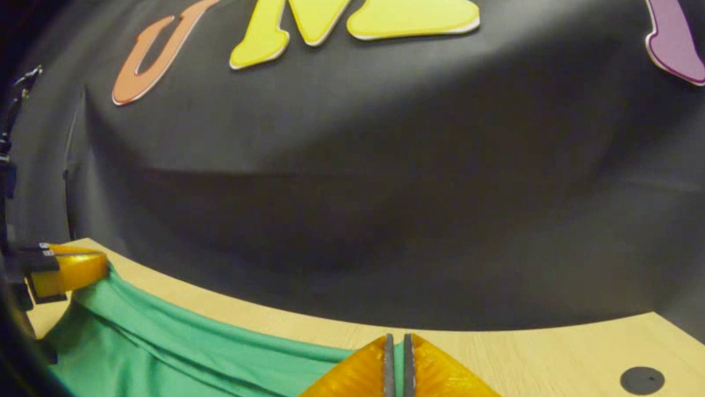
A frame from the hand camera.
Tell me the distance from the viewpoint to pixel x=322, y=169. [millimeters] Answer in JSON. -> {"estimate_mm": 310}
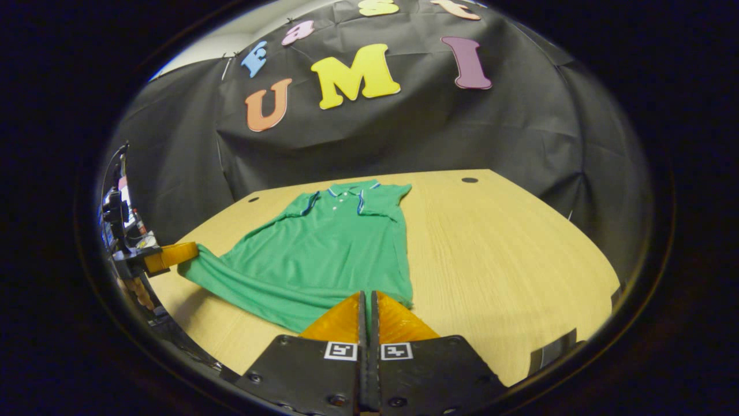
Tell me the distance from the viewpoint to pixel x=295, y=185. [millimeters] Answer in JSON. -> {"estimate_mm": 882}
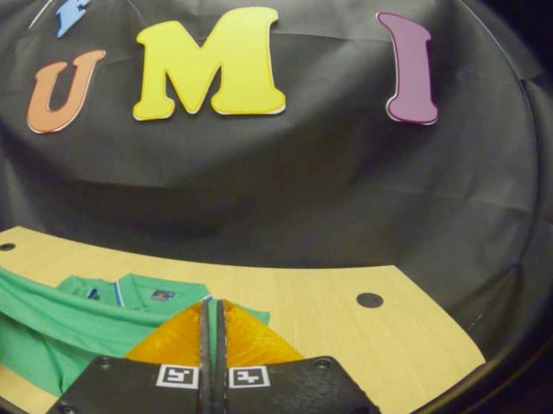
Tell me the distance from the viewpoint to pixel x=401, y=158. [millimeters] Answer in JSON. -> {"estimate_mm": 463}
